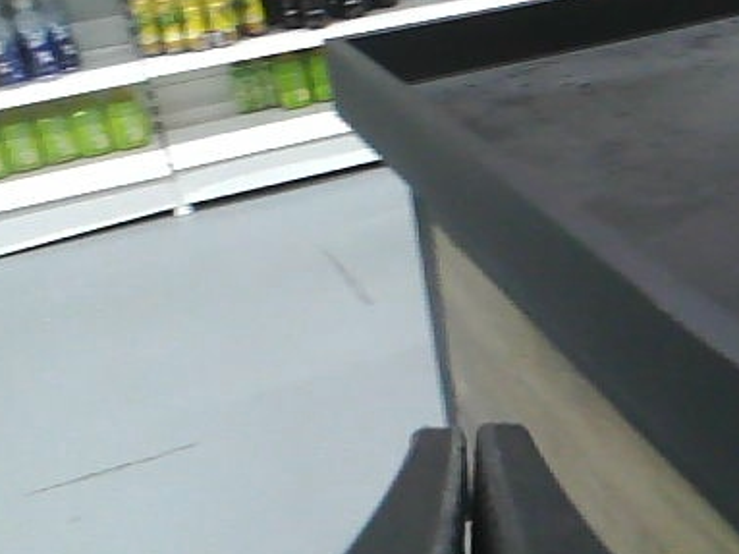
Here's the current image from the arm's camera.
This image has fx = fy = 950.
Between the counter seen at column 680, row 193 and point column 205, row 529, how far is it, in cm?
Roughly 104.9 centimetres

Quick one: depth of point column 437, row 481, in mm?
Roughly 100 millimetres

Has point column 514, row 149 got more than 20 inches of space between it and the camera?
Yes

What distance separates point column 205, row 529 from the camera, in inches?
Roughly 62.3 inches

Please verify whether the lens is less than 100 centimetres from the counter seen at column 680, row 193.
Yes

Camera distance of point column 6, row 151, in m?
Roughly 2.835 metres

